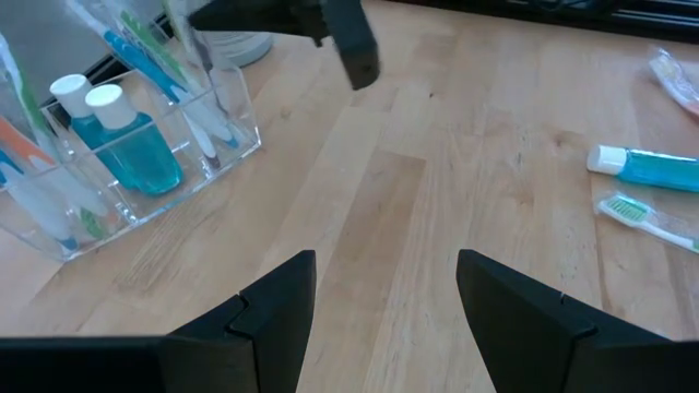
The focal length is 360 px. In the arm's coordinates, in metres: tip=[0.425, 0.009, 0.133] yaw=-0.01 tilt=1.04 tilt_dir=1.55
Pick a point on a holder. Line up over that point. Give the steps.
Holder: at (130, 130)
Going straight down, the gripper lands at: (366, 371)
Offset right in the picture ~ -0.160 m
Offset up in the picture ~ 0.134 m
Picture right, in the arm's axes = (cos(yaw), sin(yaw)) = (cos(-0.01), sin(-0.01)) = (1.000, -0.010)
Picture up, in the arm's axes = (-sin(yaw), cos(yaw)) = (0.010, 1.000)
Move = offset right * picture right + offset up * picture up = -0.160 * (1.000, -0.010) + 0.134 * (0.010, 1.000) = (-0.159, 0.136) m
New position = tip + move = (0.425, 0.009) + (-0.159, 0.136) = (0.266, 0.145) m
Length of the move = sqrt((-0.159)**2 + 0.136**2) = 0.209 m
Already lined up (within 0.02 m)? 0.209 >= 0.02, so no
